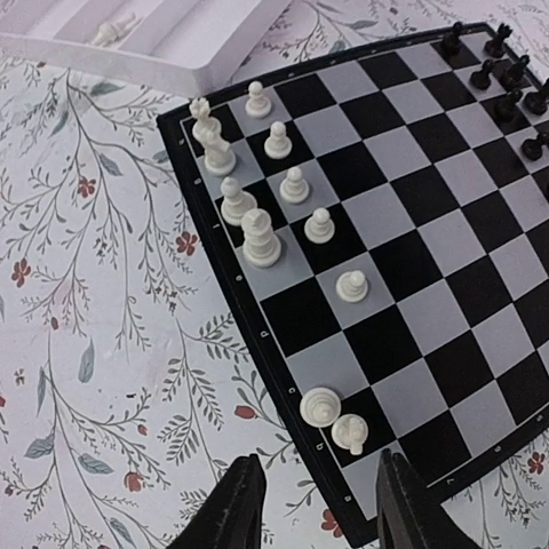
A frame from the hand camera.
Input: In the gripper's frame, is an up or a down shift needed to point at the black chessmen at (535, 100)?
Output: In the gripper's own frame, the vertical direction toward the black chessmen at (535, 100) is up.
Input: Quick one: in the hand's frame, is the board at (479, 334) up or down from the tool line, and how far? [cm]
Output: In the gripper's own frame, the vertical correction needed to align with the board at (479, 334) is 2.7 cm down.
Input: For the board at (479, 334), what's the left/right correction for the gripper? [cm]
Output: 9.0 cm right or so.
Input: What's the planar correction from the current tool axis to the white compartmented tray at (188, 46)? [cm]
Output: Move the gripper 9.8 cm left and 13.6 cm up.
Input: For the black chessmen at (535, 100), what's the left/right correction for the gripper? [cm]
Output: 16.2 cm right or so.
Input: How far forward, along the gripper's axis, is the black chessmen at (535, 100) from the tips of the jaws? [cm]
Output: Looks like 20.1 cm.
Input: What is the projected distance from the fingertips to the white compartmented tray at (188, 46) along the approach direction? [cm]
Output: Around 25.0 cm forward.
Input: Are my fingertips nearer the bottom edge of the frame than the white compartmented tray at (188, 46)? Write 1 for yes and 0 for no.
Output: 1.
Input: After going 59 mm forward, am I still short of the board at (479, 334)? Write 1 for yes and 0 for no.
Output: 1
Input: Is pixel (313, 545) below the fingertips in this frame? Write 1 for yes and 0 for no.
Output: 1.
